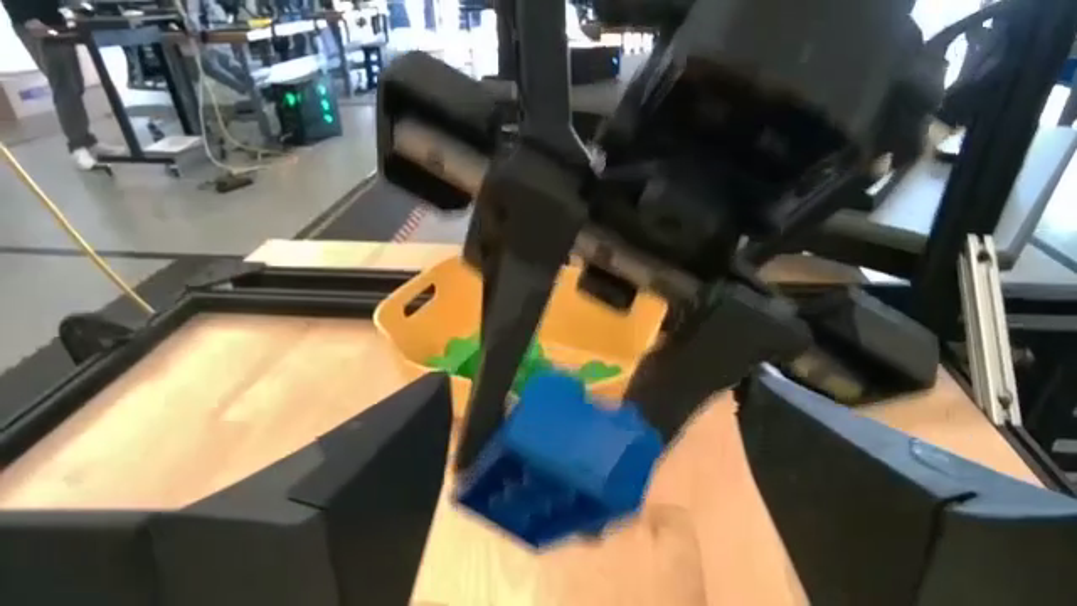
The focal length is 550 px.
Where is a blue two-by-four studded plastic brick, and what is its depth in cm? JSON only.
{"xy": [556, 478], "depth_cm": 11.5}
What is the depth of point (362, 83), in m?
5.441
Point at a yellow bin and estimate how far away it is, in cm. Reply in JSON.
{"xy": [589, 334], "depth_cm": 48.2}
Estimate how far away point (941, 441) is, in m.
0.394
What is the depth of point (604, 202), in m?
0.168
